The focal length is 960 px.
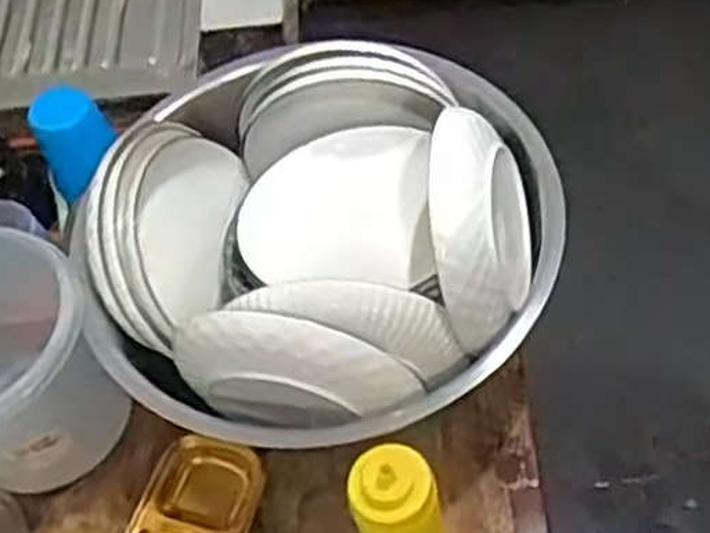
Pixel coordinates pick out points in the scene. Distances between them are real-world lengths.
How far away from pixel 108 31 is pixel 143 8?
45 mm

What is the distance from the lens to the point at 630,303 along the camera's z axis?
6.110 ft

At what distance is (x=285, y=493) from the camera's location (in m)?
0.791

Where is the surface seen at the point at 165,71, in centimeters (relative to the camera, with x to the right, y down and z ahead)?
(-18.7, -19.6, 100.9)

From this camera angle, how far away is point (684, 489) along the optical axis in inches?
58.26

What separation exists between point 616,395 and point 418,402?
121.8 centimetres

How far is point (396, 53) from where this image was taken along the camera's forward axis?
2.630 feet

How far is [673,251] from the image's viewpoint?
1.889 m

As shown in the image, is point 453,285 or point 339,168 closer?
point 453,285

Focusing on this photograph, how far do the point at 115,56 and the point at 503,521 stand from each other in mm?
608

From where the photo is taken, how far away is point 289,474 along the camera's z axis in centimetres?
79.6

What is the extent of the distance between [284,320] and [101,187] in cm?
21.1

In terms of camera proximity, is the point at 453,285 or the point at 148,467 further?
the point at 148,467

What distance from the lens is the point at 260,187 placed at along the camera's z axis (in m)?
0.844

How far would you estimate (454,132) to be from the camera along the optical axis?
0.747 meters

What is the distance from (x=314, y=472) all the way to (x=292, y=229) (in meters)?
0.218

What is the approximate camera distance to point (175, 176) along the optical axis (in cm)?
82.3

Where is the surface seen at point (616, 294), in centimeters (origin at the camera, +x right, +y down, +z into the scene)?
(51.5, 5.4, 184.7)

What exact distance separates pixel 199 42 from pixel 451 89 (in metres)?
0.320

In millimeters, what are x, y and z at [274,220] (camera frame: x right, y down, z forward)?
(-68, -40, 868)
